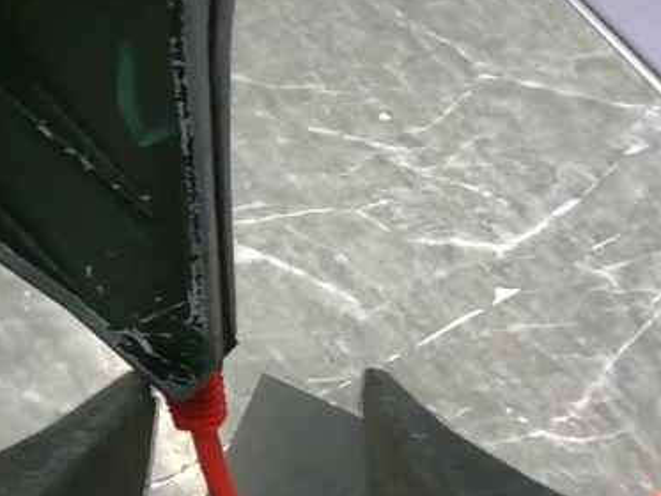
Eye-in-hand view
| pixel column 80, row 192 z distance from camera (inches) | 5 |
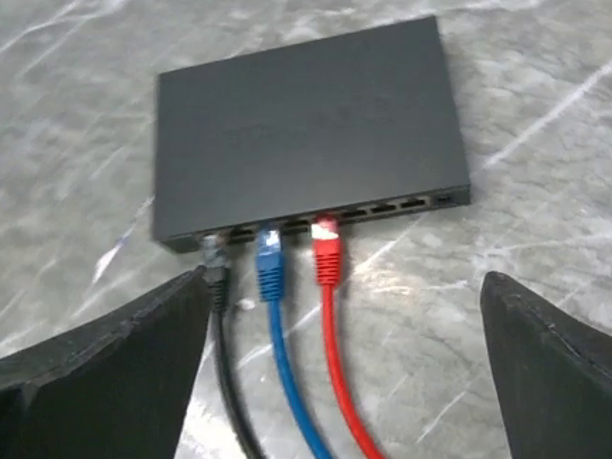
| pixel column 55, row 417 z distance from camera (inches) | 3 |
